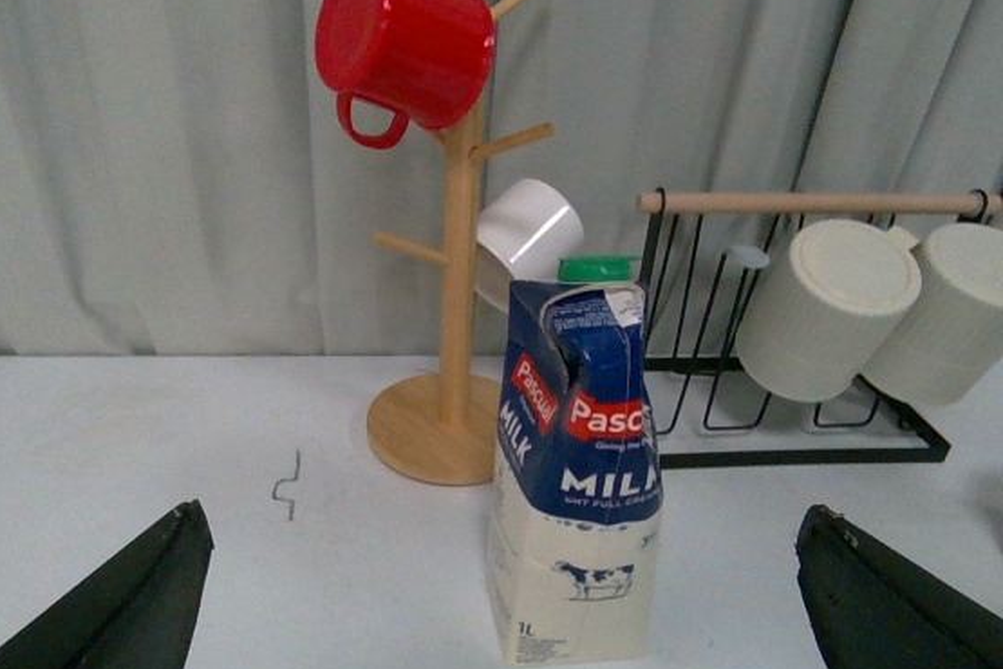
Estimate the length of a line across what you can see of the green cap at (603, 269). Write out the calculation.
Physical size ≈ 3.2 cm
Edges: (558, 271), (634, 268)
Size in pixels = √((634 - 558)² + (271 - 268)²) = 76 px
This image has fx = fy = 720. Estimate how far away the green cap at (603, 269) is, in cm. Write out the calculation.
Depth = focal length · physical size / size in pixels = 720 · 3.2 / 76 = 30.3 cm
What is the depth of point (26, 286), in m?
0.56
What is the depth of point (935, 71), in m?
0.48
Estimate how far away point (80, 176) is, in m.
0.52
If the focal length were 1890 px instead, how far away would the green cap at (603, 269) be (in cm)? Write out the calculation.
Depth = focal length · physical size / size in pixels = 1890 · 3.2 / 76 = 79.6 cm
